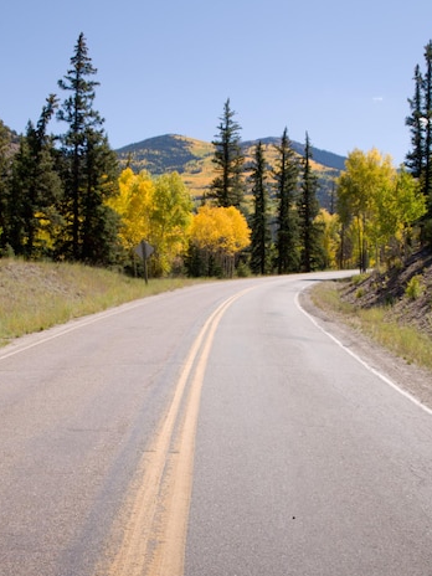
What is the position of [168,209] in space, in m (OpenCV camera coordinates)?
(-4.54, -7.47, 49.43)

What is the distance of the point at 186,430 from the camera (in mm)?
5806

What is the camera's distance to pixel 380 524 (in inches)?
148

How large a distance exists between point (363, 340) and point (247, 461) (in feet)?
34.1

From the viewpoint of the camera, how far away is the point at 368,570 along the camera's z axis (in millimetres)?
3137

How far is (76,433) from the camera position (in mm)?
5621

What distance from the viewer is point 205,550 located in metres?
3.33

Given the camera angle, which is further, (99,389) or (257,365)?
(257,365)

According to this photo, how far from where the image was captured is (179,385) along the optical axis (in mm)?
7956

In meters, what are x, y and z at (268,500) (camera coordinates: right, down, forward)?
(0.43, 1.72, 4.10)

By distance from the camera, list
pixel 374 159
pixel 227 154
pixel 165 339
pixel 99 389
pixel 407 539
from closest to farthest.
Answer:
pixel 407 539 < pixel 99 389 < pixel 165 339 < pixel 374 159 < pixel 227 154

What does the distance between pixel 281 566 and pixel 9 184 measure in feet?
160

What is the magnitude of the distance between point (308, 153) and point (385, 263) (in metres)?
39.6

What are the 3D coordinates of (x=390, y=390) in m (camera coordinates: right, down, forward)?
(2.88, 1.69, 8.46)

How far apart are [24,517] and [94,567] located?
93cm

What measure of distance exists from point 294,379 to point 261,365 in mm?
1168

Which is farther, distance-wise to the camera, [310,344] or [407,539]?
[310,344]

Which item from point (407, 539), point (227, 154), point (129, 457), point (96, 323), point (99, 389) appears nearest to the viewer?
point (407, 539)

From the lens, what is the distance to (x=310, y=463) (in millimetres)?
4943

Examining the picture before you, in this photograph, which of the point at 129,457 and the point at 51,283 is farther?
the point at 51,283

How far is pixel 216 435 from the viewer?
225 inches

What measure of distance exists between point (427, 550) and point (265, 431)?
8.70 ft

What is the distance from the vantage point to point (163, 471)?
4.60 metres
